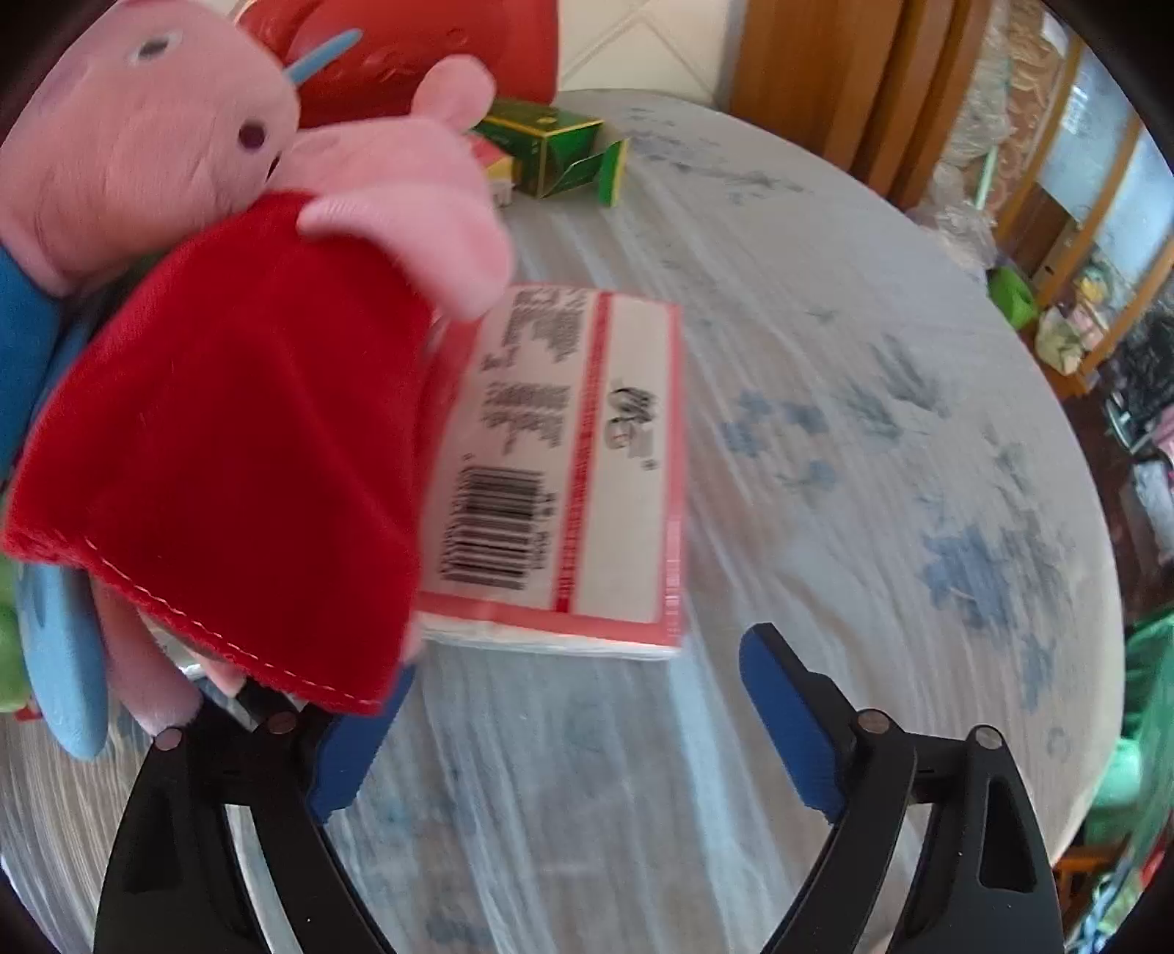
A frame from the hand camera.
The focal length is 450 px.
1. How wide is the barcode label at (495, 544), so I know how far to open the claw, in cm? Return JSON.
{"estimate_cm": 2.3}
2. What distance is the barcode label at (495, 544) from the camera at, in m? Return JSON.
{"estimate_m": 0.107}
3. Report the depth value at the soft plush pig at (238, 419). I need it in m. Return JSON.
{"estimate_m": 0.055}
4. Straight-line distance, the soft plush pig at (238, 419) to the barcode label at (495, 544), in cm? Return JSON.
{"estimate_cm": 6.5}
